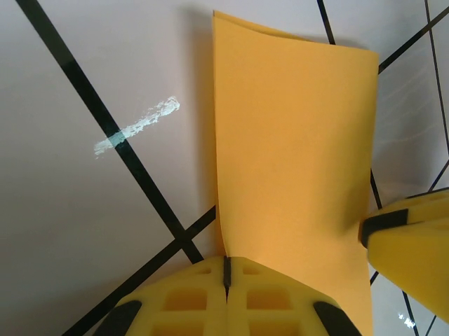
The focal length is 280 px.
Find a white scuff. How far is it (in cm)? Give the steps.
Position in the image: (167, 106)
Endpoints: (94, 150), (177, 100)
Apparent size = sqrt((177 - 94)^2 + (150 - 100)^2) = 97 px
Physical size: about 2.7 cm
Depth = focal length * physical size / apparent size = 280 * 2.7 / 97 = 7.8 cm
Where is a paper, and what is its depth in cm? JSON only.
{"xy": [295, 98], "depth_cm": 10.5}
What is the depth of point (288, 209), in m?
0.11
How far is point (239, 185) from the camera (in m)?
0.10
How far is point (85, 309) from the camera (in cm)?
7.1
